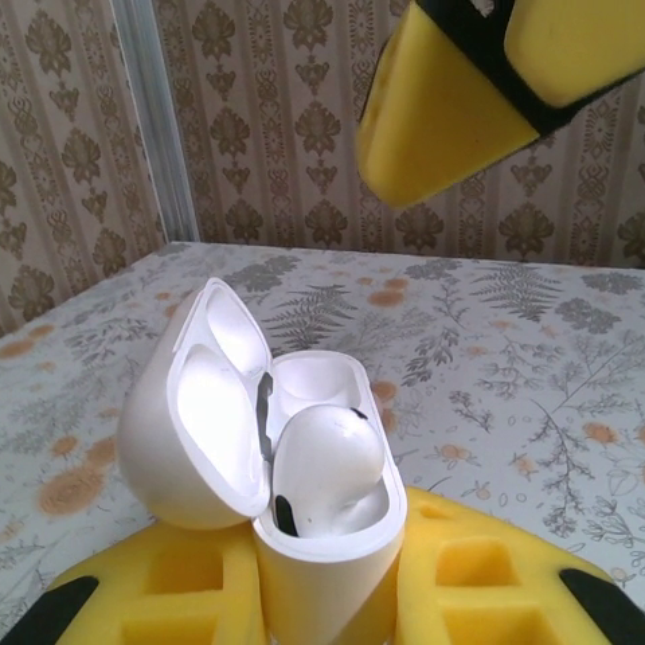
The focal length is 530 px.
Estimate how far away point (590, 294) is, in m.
0.552
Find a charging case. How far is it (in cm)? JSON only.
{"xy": [192, 462], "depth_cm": 5.6}
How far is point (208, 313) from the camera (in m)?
0.094
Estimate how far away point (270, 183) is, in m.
0.792
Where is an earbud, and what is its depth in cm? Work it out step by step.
Position in the image: (329, 453)
Edges: (273, 470), (382, 470)
Apparent size = 382 - 273 = 109 px
Real size ≈ 1.4 cm
Distance from the camera = focal length · real size / apparent size = 530 · 1.4 / 109 = 6.8 cm
